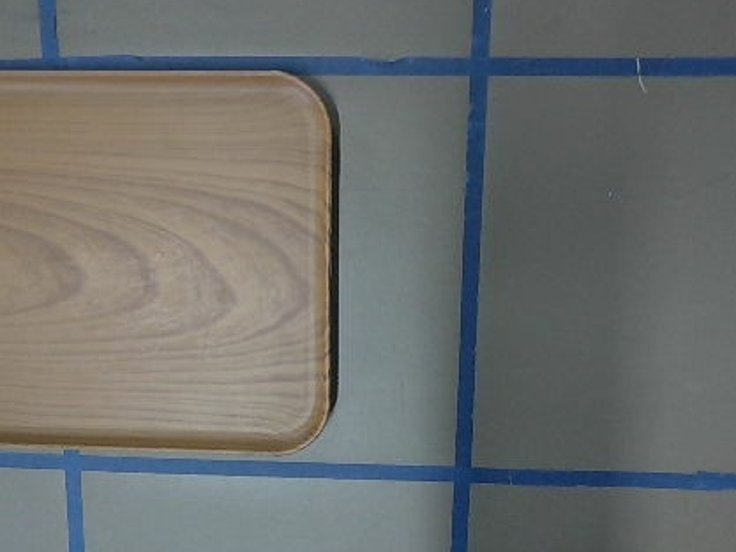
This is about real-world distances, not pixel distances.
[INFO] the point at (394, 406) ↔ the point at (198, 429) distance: 0.121 m
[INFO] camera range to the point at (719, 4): 0.447 m
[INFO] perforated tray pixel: Not found
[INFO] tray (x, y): (76, 258)
